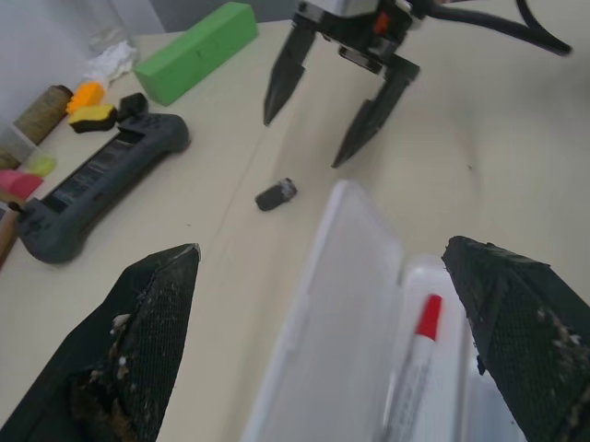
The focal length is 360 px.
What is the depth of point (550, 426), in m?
0.063
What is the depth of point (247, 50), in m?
0.553
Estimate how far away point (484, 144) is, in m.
0.321
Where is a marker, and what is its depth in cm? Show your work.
Position in the image: (408, 393)
Edge pixels: (404, 367), (429, 373)
Apparent size = sqrt((429 - 404)**2 + (373 - 367)**2) = 26 px
Real size ~ 1.5 cm
Depth = focal length * real size / apparent size = 360 * 1.5 / 26 = 20.8 cm
